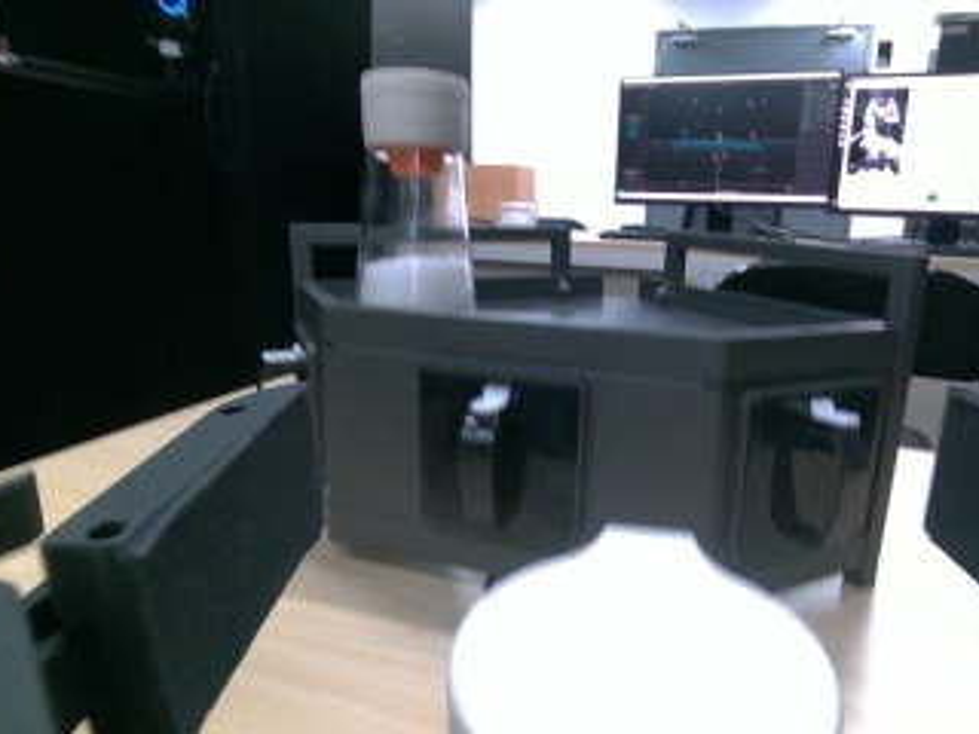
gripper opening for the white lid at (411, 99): 1.7 inches.
